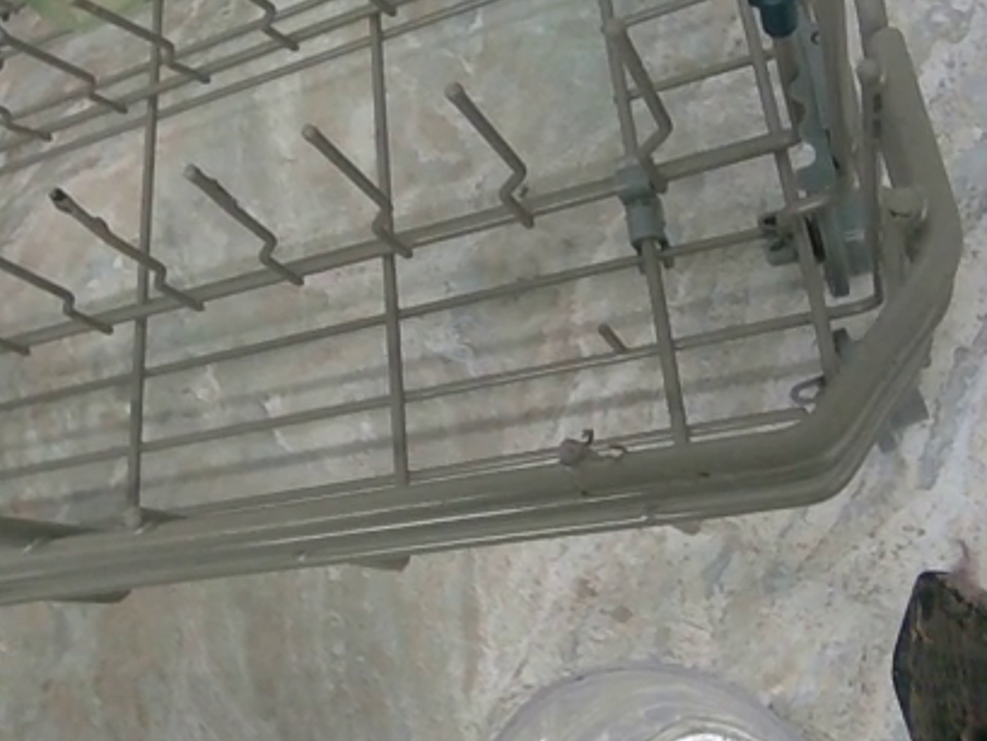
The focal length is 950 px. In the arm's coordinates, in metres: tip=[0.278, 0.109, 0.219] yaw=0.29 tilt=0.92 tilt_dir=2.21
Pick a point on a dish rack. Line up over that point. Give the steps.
Dish rack: pixel (363, 527)
Going straight down, the gripper lands at: (739, 661)
Gap right in the picture ≈ -0.043 m
Gap up in the picture ≈ 0.021 m
Picture right, in the arm's axes = (cos(yaw), sin(yaw)) = (cos(0.29), sin(0.29)) = (0.958, 0.286)
Picture up, in the arm's axes = (-sin(yaw), cos(yaw)) = (-0.286, 0.958)
Move = gap right · picture right + gap up · picture up = -0.043 · (0.958, 0.286) + 0.021 · (-0.286, 0.958) = (-0.047, 0.008) m
New position = tip + move = (0.278, 0.109) + (-0.047, 0.008) = (0.231, 0.117) m
Distance to move = √((-0.047)² + 0.008²) = 0.048 m
Lined up to begin with (within 0.02 m)? 0.048 ≥ 0.02, so no
